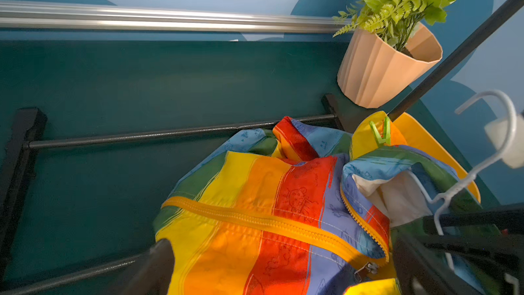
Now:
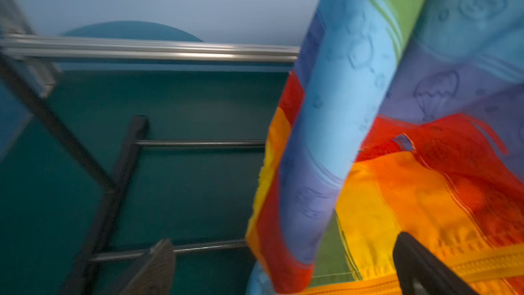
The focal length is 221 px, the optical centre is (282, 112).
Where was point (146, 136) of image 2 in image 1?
[42, 135]
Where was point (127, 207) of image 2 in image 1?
[23, 229]
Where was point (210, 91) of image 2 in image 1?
[130, 68]
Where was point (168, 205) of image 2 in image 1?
[80, 218]
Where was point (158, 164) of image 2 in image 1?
[63, 169]
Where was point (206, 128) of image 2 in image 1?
[127, 118]
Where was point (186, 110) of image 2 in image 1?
[99, 96]
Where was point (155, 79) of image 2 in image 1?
[50, 56]
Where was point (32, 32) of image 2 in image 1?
out of view
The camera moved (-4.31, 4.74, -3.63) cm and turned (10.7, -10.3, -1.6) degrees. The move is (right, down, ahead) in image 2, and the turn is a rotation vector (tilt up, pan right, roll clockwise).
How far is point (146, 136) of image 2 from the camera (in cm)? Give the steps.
Match in image 1: (42, 135)
Lens distortion: small
Corrected for the turn = (42, 135) rotated by (-10.7, 10.3, 1.6) degrees = (109, 166)
Parallax in x = 109 - 146 = -37 px
Pixels from centre = 109 - 282 = -173 px
Depth = (focal length * move right - pixels from centre * move ahead) / parallax = (221 * (-4.31) - (-173) * (-3.63)) / (-37) = (-952.51 - 627.99) / (-37) = -1580.5 / (-37) = 42.7 cm
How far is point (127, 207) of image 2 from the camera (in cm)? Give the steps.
Match in image 1: (23, 229)
Lens distortion: small, but non-square pixels can throw off triangulation
Depth by eye: about 34.3 cm
